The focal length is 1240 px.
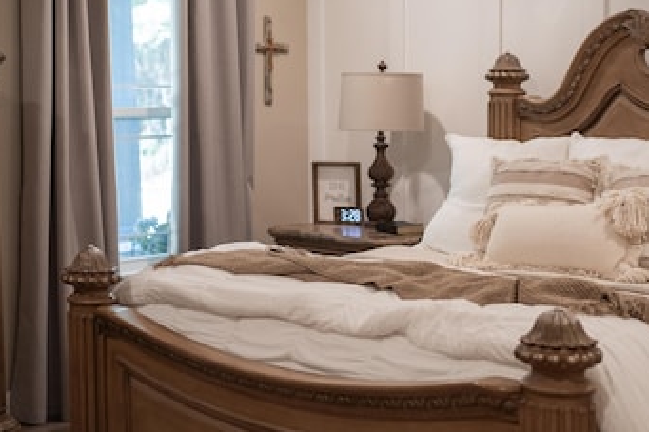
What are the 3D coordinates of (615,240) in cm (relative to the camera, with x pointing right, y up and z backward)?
(88, -7, -370)

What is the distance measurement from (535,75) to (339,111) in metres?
0.89

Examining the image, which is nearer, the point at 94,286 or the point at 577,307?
the point at 577,307

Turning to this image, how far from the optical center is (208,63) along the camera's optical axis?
5.38 meters

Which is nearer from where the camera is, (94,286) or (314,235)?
(94,286)

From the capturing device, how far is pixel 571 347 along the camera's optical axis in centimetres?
240

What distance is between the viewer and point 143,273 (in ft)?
12.3

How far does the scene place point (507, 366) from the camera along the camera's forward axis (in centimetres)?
267

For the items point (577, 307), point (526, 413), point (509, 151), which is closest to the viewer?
point (526, 413)

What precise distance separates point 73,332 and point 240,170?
75.4 inches

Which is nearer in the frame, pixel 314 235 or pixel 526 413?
pixel 526 413

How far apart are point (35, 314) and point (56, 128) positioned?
2.37 ft

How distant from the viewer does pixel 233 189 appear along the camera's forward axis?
5.51 m

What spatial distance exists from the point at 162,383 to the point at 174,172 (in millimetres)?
2062

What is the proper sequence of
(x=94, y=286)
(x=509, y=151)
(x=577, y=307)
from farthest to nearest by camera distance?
(x=509, y=151), (x=94, y=286), (x=577, y=307)

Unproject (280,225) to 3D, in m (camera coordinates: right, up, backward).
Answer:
(-0.20, -0.04, -5.81)

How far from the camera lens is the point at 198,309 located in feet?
11.4

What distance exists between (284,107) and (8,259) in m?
1.59

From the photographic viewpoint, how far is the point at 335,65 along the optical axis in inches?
230

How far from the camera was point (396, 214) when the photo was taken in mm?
5640

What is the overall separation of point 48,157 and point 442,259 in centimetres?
163

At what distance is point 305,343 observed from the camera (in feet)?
10.1

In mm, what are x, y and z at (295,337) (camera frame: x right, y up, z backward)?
(-72, -307, -3141)
